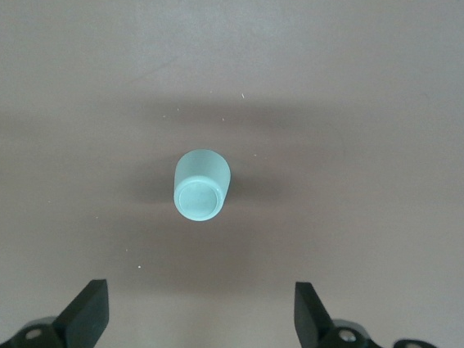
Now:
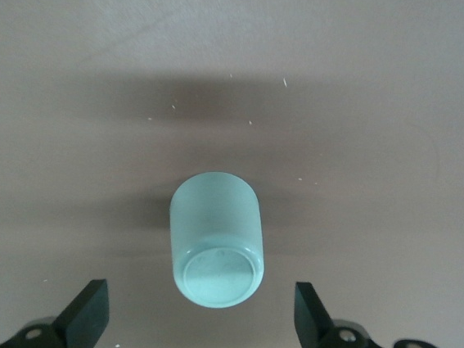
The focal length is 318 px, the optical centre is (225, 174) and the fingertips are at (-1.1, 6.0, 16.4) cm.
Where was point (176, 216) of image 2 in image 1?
[177, 172]
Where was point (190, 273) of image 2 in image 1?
[182, 197]
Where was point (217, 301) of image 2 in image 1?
[197, 215]
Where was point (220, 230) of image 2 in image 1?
[200, 174]
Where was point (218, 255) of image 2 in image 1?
[197, 187]
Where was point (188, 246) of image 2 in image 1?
[181, 183]
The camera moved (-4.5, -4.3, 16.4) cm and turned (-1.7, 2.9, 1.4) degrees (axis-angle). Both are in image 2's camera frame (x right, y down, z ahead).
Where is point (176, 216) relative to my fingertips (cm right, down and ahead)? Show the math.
Same point in image 1: (177, 172)
Lens distortion: small
With the camera's turn undone = (177, 172) rotated by (1.7, -2.9, -1.4) degrees = (160, 164)
Disparity in y = 164 - 216 = -52 px
Pixels from centre = 164 - 174 = -10 px
Depth = (focal length * move down - pixels from centre * move ahead) / disparity = (318 * (-4.3) - (-10) * 16.4) / (-52) = (-1367.4 - (-164)) / (-52) = -1203.4 / (-52) = 23.1 cm
Right of the camera = (x - centre x) * depth / focal length = (176 - 225) * 23.1 / 318 = -3.6 cm
Down from the camera = (y - centre y) * depth / focal length = (216 - 174) * 23.1 / 318 = 3.1 cm
Offset = (right, down, depth) - fingertips = (-3.6, 3.1, 23.1) - (-1.1, 6.0, 16.4) = (-2.5, -2.9, 6.7) cm
Between the fingers? no
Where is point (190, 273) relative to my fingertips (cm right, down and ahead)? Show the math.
Same point in image 1: (182, 197)
Lens distortion: small
With the camera's turn undone = (182, 197) rotated by (1.7, -2.9, -1.4) degrees = (166, 189)
Disparity in y = 189 - 273 = -84 px
Pixels from centre = 189 - 174 = 15 px
Depth = (focal length * move down - pixels from centre * move ahead) / disparity = (318 * (-4.3) - 15 * 16.4) / (-84) = (-1367.4 - 246) / (-84) = -1613.4 / (-84) = 19.2 cm
Right of the camera = (x - centre x) * depth / focal length = (190 - 225) * 19.2 / 318 = -2.1 cm
Down from the camera = (y - centre y) * depth / focal length = (273 - 174) * 19.2 / 318 = 6.0 cm
Offset = (right, down, depth) - fingertips = (-2.1, 6.0, 19.2) - (-1.1, 6.0, 16.4) = (-1.0, 0.0, 2.8) cm
Between the fingers? no
